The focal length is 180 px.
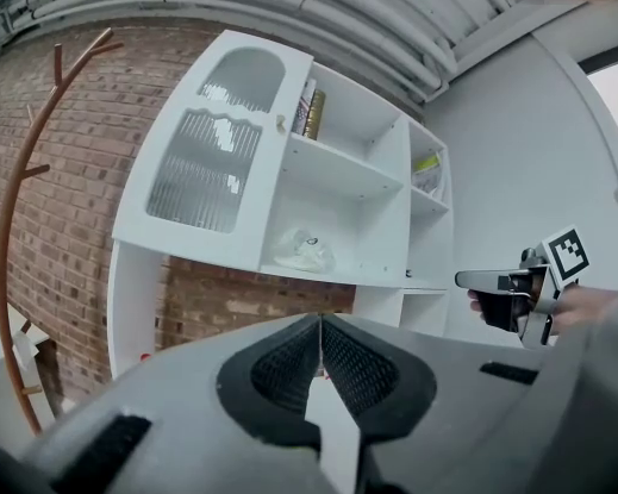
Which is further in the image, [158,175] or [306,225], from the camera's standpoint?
[306,225]

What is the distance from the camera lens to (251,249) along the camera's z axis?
333 millimetres

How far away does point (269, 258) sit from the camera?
438mm

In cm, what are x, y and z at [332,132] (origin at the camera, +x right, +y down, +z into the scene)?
(10.1, -49.3, 67.8)

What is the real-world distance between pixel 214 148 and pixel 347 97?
512mm

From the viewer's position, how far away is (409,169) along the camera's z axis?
1.700 feet

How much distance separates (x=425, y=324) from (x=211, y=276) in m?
0.846

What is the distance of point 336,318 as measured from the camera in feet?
0.351

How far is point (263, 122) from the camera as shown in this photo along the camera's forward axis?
1.106ft

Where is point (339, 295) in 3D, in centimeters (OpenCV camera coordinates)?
(13.3, 21.5, 77.2)

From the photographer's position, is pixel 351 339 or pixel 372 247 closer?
pixel 351 339

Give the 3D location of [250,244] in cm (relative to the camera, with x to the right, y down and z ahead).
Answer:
(-11.0, -0.3, 33.2)

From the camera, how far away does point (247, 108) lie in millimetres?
324

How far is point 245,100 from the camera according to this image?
32.5 cm

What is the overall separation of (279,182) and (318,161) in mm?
190

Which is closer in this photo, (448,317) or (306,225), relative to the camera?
(306,225)

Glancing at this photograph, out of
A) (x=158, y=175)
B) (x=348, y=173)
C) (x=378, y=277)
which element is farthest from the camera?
(x=378, y=277)

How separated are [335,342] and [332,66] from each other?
1377 millimetres

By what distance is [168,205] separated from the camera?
28.6cm

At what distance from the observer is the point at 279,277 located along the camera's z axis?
0.679 metres

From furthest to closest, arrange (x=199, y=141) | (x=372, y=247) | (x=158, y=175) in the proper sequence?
(x=372, y=247) → (x=199, y=141) → (x=158, y=175)

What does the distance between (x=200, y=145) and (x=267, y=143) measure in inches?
5.51

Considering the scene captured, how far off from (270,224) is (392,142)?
55.4cm
